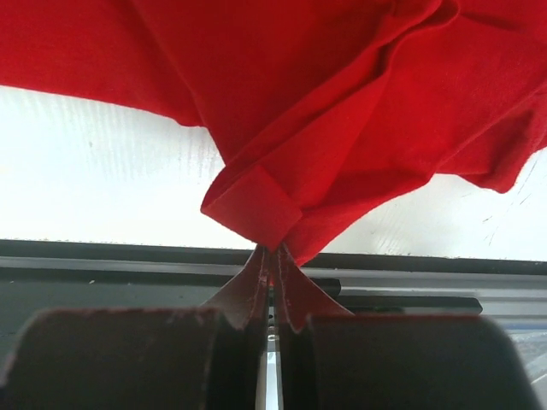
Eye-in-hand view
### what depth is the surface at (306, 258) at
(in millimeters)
155 millimeters

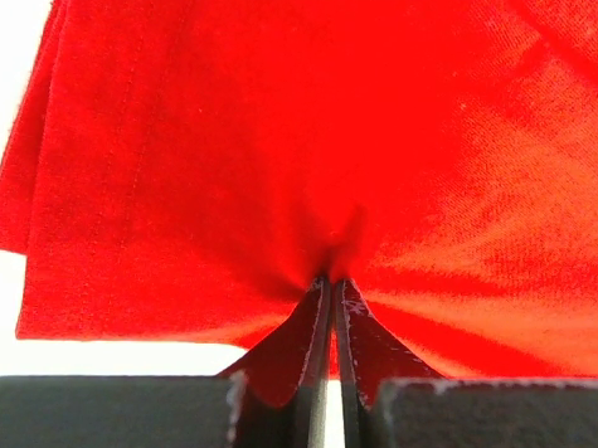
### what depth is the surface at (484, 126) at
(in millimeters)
117 millimeters

